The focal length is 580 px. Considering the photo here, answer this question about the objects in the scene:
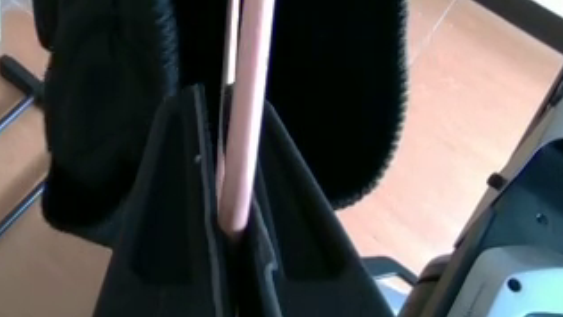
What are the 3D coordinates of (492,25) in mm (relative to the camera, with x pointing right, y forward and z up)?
(512, 1542, 332)

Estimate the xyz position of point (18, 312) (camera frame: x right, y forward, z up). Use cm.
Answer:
(-46.1, 97.0, -27.5)

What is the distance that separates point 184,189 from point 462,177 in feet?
4.22

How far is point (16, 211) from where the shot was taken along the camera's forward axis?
103.6 cm

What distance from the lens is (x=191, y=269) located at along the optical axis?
0.09 meters

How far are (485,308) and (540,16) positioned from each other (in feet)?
4.37

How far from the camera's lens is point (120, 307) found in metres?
0.08

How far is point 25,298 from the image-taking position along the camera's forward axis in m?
0.98

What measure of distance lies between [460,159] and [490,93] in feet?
0.68

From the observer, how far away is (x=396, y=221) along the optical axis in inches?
48.63

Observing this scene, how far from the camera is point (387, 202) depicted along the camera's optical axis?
49.24 inches

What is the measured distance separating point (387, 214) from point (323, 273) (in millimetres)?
1165

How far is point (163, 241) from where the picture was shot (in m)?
0.09

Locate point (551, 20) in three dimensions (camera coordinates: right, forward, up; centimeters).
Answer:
(63.1, 150.6, 33.2)

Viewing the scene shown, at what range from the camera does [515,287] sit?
0.37 metres

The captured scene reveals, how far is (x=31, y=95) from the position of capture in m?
1.15

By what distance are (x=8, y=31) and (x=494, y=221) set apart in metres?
1.14

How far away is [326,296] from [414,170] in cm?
124.3
